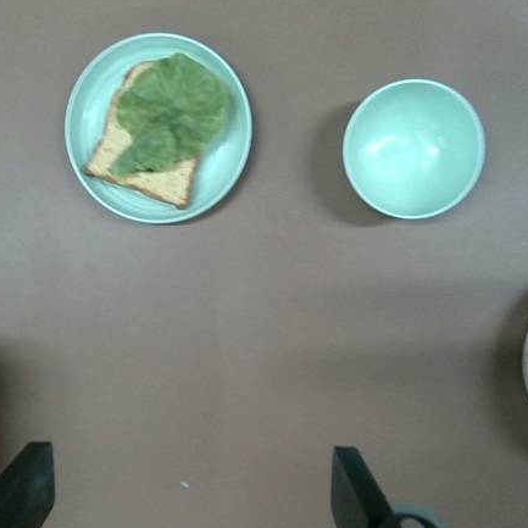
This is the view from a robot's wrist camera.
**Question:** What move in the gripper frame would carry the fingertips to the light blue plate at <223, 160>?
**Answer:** right by 0.010 m, up by 0.175 m and forward by 0.366 m

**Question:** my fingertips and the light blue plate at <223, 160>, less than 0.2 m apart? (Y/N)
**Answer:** N

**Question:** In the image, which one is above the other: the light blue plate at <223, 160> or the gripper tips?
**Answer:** the light blue plate at <223, 160>

